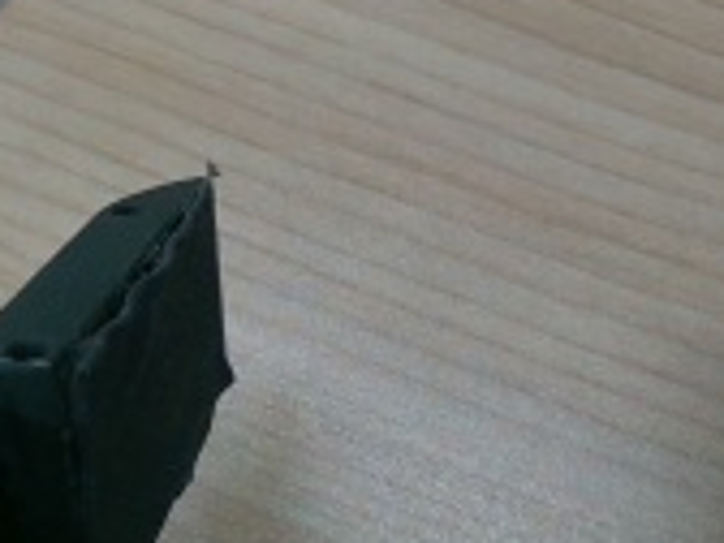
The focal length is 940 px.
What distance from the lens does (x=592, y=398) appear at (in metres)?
0.118

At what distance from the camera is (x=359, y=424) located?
119 millimetres

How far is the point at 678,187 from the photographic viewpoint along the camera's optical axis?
130 mm

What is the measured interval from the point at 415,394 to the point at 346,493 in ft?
0.048

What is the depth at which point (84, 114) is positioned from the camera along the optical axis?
0.143 m

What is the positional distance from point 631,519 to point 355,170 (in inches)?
2.35

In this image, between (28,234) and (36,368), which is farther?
(28,234)

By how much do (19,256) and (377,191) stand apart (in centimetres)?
4.9

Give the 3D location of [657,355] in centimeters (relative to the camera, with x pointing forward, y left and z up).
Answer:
(12.0, -3.8, -1.1)

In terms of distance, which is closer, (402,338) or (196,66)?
(402,338)

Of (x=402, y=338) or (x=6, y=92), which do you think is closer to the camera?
(x=402, y=338)

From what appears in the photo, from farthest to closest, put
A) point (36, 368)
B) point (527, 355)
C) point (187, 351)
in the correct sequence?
point (527, 355)
point (187, 351)
point (36, 368)

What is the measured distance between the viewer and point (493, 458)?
11.5 centimetres

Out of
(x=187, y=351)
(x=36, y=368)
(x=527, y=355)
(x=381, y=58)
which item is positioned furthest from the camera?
(x=381, y=58)

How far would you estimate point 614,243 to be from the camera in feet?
0.417

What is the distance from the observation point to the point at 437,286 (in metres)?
0.126

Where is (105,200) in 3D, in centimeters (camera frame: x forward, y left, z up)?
(13.6, 3.6, 1.0)

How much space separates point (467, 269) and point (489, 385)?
0.017m

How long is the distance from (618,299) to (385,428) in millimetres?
35

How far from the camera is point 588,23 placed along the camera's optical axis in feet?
0.476

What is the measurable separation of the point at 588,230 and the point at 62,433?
0.083 m

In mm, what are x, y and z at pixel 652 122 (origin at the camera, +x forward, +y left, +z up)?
(136, -44, 22)

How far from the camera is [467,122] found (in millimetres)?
138
